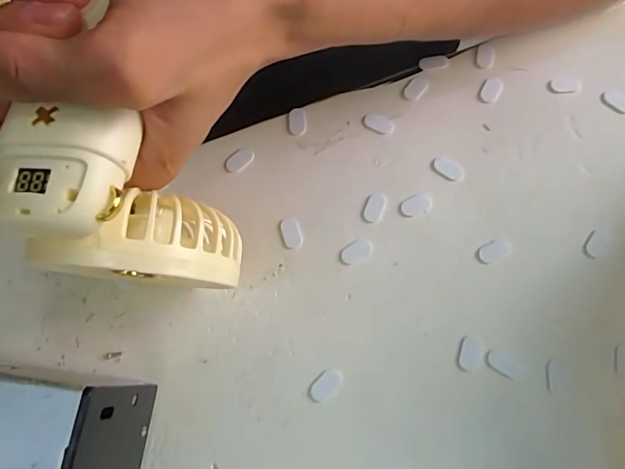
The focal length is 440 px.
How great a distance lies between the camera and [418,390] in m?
0.229

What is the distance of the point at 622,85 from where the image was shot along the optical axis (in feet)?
0.910

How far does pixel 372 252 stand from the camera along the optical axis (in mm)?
247

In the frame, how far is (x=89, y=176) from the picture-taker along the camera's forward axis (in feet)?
0.437

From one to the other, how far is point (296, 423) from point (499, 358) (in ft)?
0.359

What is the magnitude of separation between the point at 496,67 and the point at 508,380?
0.187m

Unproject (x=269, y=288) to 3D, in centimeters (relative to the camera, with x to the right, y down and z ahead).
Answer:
(-2.4, 3.0, 24.0)

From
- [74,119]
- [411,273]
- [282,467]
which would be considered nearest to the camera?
[74,119]

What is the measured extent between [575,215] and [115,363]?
0.265 m

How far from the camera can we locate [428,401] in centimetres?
22.7

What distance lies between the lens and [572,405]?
22.2 centimetres

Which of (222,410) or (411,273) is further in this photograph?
(411,273)

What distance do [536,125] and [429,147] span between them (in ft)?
0.218

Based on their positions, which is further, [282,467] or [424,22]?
[282,467]

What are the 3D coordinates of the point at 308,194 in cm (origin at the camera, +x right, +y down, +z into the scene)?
(-0.2, -2.3, 25.7)

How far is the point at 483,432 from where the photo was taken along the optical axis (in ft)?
0.723

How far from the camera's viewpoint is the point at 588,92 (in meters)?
0.277

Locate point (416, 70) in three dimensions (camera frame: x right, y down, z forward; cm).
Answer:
(6.6, -10.4, 28.3)

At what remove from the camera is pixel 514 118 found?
0.272 m

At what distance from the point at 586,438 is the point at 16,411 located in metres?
0.246

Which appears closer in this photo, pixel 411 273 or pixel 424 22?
pixel 424 22

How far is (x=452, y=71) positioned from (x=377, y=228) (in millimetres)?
116

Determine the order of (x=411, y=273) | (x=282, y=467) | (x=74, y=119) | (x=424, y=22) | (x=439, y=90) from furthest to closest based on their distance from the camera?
(x=439, y=90)
(x=411, y=273)
(x=282, y=467)
(x=424, y=22)
(x=74, y=119)
